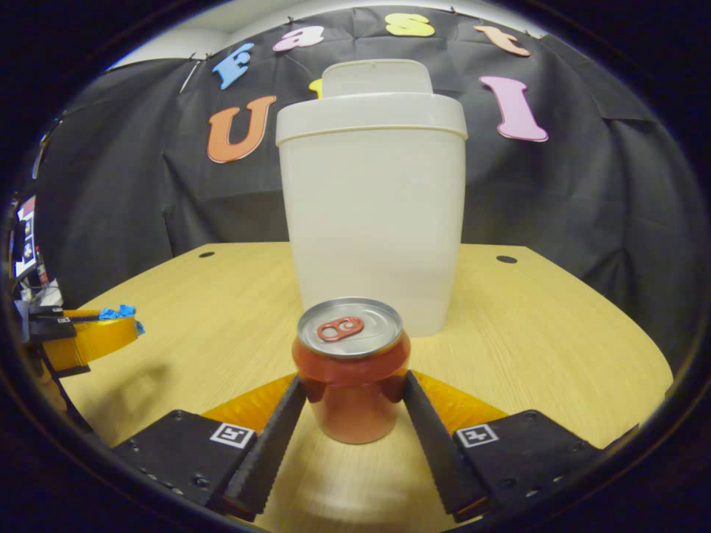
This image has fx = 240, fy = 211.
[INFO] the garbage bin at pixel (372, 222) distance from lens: 0.23 m
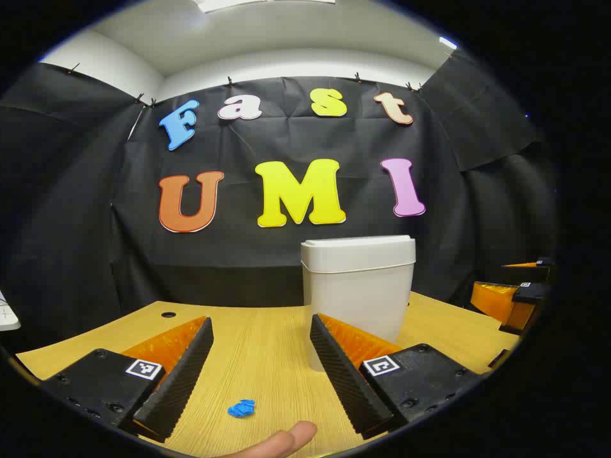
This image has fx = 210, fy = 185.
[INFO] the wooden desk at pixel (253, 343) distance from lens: 0.40 m
